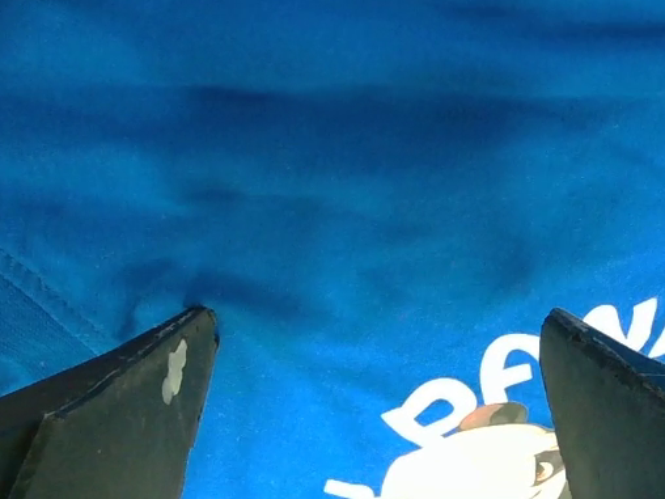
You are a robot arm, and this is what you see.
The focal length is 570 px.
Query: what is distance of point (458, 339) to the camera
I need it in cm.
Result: 16.4
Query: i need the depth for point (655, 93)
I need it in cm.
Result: 13.0
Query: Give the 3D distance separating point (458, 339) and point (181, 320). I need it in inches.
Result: 3.1
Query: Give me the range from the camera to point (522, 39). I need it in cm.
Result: 12.0
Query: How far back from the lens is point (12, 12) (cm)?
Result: 11.1
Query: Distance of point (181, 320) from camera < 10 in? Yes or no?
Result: Yes
